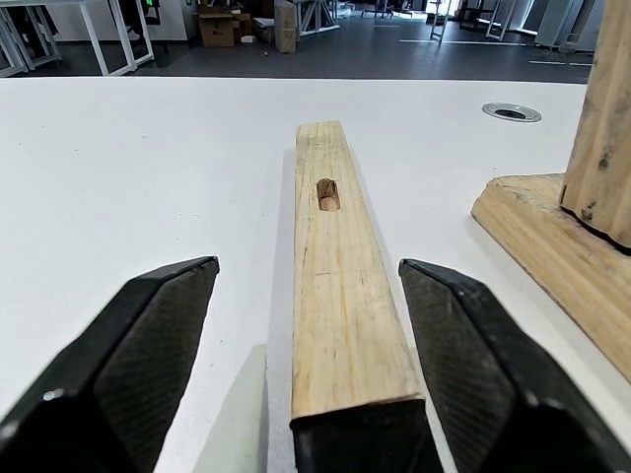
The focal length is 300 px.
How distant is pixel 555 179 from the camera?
162 millimetres

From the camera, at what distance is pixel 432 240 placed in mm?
166

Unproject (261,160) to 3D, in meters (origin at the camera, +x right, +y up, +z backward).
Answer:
(-0.041, 0.071, -0.227)

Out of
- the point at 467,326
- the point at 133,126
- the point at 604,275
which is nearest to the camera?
the point at 467,326

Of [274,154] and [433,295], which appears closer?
[433,295]

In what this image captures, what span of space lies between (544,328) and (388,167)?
146mm

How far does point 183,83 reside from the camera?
364mm

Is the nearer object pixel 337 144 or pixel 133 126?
pixel 337 144

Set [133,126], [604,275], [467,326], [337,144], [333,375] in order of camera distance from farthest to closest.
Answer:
[133,126] → [337,144] → [604,275] → [333,375] → [467,326]

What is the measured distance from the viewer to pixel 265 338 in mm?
120

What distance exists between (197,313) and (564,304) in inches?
5.78

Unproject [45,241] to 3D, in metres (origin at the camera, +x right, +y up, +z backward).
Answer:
(-0.144, 0.006, -0.159)

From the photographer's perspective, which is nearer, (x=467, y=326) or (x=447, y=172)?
(x=467, y=326)

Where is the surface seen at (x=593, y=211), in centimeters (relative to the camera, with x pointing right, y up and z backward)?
(11.5, 1.7, -12.4)

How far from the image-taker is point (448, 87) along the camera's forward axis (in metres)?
0.39

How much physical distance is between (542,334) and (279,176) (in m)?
0.17

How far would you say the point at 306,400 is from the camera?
78 mm

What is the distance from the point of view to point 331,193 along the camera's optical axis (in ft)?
0.54

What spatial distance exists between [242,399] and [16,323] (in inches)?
4.07

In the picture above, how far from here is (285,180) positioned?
0.21 metres

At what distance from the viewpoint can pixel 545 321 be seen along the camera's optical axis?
12.8 cm

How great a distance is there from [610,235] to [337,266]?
112mm

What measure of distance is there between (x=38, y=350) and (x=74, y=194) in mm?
115
